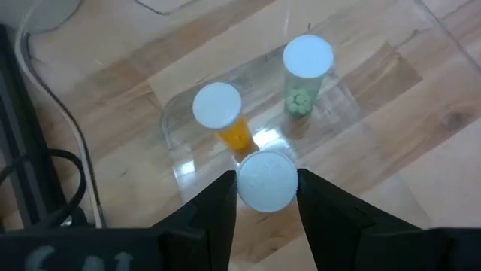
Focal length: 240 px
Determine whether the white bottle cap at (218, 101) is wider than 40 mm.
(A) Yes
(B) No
(B)
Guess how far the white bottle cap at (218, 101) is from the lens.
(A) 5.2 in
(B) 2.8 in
(A)
